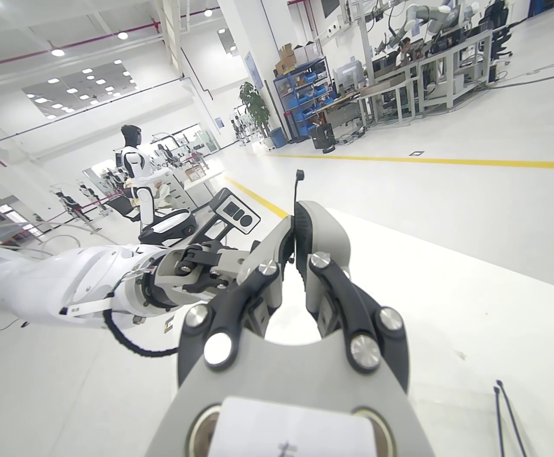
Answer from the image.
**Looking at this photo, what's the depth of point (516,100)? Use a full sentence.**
The depth at point (516,100) is 2.41 m.

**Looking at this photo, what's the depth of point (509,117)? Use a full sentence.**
The depth at point (509,117) is 2.14 m.

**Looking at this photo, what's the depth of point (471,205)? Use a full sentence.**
The depth at point (471,205) is 1.35 m.

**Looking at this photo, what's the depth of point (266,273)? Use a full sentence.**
The depth at point (266,273) is 0.08 m.

